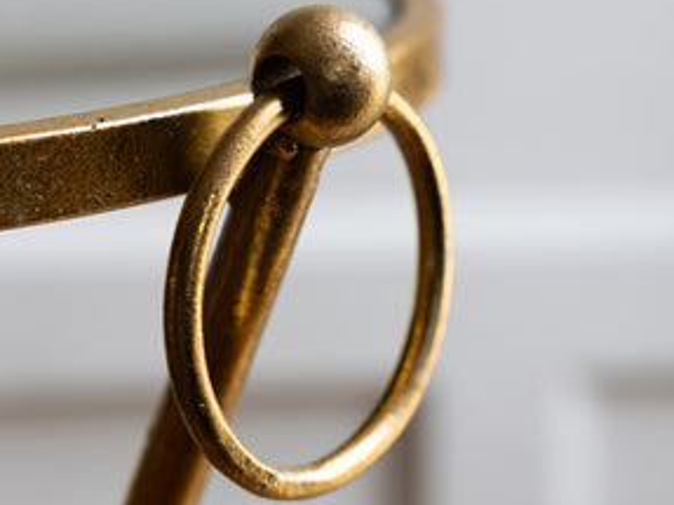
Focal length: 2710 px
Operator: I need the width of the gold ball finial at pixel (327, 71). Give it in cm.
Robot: Around 2.4 cm.
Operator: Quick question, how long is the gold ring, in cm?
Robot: Around 7.0 cm.
